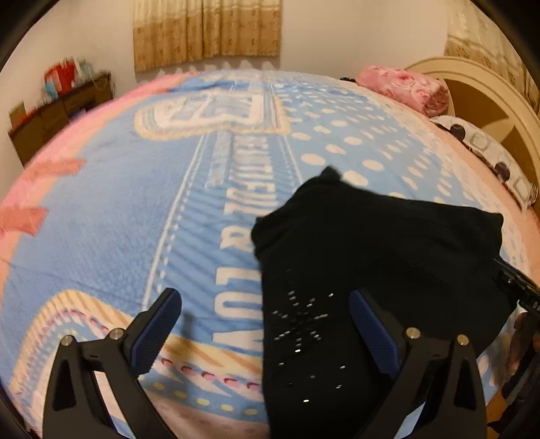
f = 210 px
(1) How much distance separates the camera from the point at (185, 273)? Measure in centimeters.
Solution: around 13.7 cm
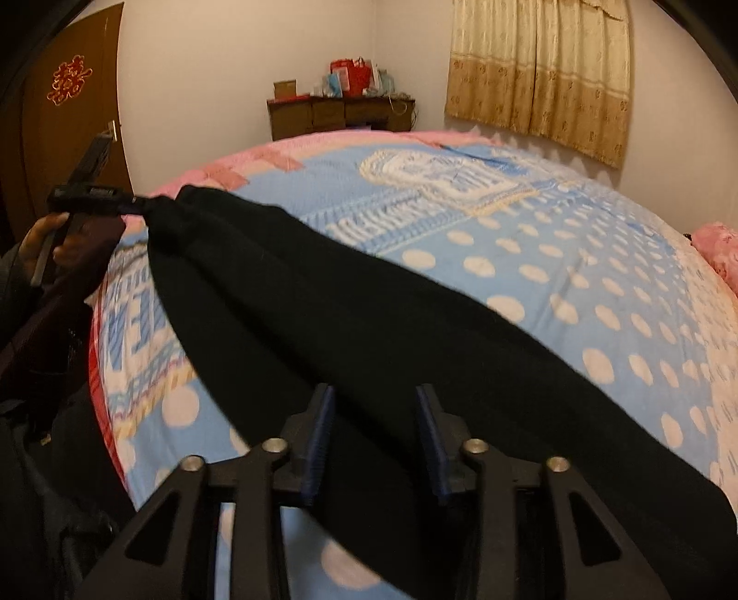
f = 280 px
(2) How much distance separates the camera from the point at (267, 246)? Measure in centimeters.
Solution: around 23.0 cm
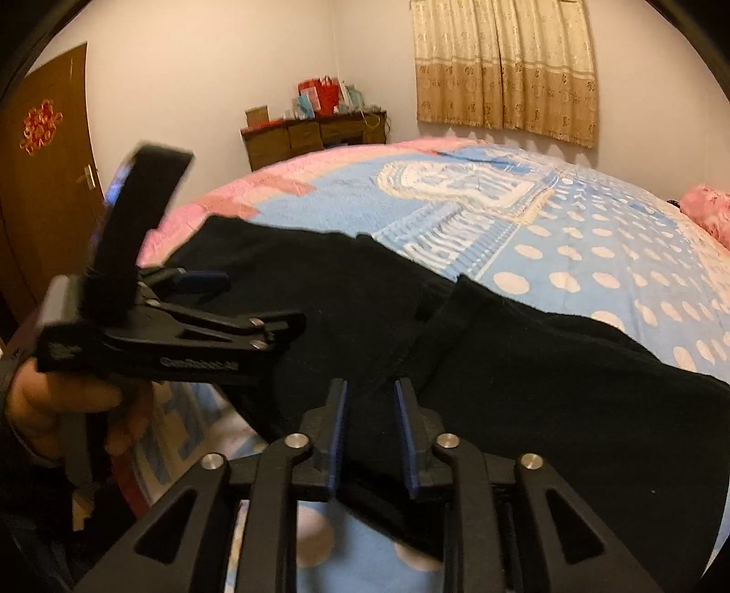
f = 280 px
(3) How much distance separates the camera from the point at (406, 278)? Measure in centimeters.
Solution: around 18.8 cm
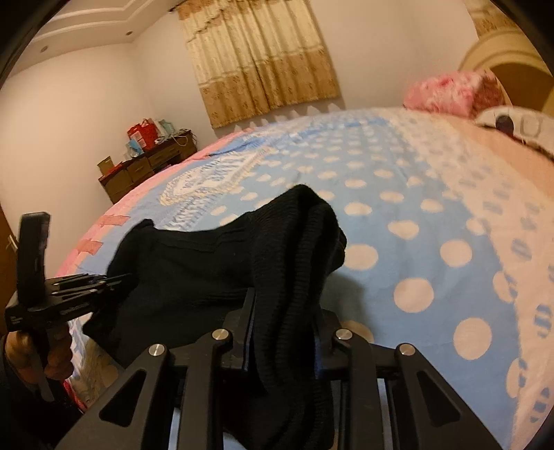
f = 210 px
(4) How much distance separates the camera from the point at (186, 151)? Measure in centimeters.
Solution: around 226.4 cm
